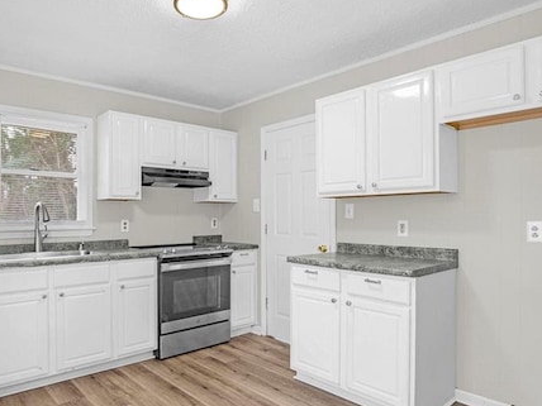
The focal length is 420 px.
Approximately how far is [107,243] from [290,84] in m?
2.34

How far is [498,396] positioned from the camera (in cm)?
274

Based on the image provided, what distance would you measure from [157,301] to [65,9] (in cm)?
231

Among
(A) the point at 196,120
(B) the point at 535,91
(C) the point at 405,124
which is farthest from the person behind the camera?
(A) the point at 196,120

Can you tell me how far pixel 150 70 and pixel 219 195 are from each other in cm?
150

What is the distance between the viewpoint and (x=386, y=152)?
2.96 m

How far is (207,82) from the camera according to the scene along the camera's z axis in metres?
3.94

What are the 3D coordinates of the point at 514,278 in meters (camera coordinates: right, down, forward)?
(1.50, 0.48, 2.73)

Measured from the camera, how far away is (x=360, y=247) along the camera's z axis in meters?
3.51

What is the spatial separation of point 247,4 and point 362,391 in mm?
2524

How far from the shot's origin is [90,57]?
321 centimetres

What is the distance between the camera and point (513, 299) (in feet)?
8.96

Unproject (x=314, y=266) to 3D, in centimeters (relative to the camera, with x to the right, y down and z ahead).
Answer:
(30, 46, 301)

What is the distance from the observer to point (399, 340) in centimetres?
255

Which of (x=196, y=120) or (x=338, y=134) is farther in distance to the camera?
(x=196, y=120)

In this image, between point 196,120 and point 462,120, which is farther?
point 196,120

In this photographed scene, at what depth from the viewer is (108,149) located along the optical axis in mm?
3650

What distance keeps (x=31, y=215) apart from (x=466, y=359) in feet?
11.6

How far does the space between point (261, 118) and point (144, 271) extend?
2.02m

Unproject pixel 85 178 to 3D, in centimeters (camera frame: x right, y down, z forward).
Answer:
(-174, -22, 375)

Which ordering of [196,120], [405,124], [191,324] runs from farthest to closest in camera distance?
[196,120]
[191,324]
[405,124]

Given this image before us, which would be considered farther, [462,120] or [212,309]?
[212,309]

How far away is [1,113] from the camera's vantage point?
3.28 meters
